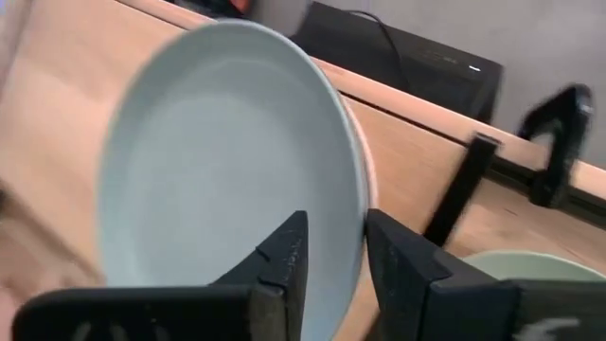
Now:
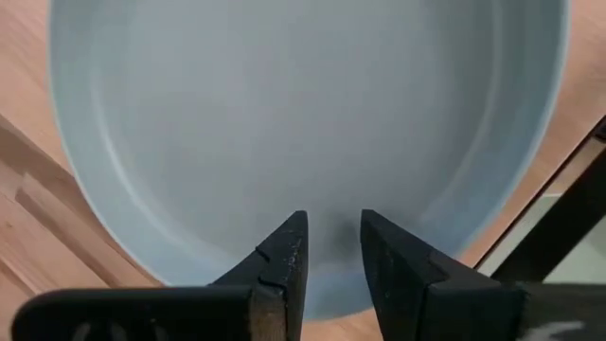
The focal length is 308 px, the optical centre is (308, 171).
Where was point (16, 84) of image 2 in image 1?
[62, 208]
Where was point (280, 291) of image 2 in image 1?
on the gripper
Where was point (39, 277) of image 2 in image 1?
out of view
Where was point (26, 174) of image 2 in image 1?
[69, 261]
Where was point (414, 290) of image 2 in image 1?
on the gripper
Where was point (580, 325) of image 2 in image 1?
on the gripper
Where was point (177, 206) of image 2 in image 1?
hidden
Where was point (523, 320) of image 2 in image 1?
on the gripper
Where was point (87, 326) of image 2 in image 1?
on the gripper
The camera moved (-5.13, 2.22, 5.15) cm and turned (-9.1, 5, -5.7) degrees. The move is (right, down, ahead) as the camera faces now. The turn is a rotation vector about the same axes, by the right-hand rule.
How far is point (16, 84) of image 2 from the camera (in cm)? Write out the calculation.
Same point in image 1: (62, 208)
Lens distortion: small
Without the rotation = (62, 208) rotated by (9.1, -5, 5.7) degrees = (14, 132)
Parallax in y = 132 - 84 = 48 px
Pixels from centre = 132 - 171 = -39 px
Depth = (focal length * move down - pixels from centre * move ahead) / parallax = (308 * 2.22 - (-39) * 5.15) / 48 = (683.76 - (-200.85)) / 48 = 884.61 / 48 = 18.4 cm
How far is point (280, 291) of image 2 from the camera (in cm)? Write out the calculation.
Same point in image 1: it moves with the camera, so can't triangulate
Depth by eye: about 5.6 cm
